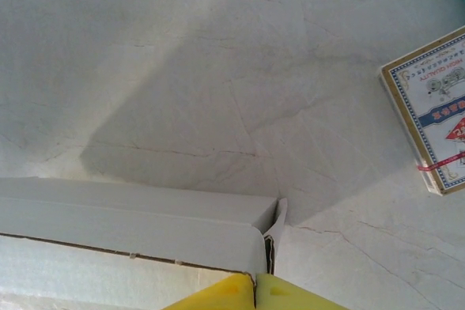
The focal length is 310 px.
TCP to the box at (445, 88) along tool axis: 12.1 cm
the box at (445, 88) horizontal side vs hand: right
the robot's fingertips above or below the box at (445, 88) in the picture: below
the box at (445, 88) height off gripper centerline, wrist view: up 3.7 cm
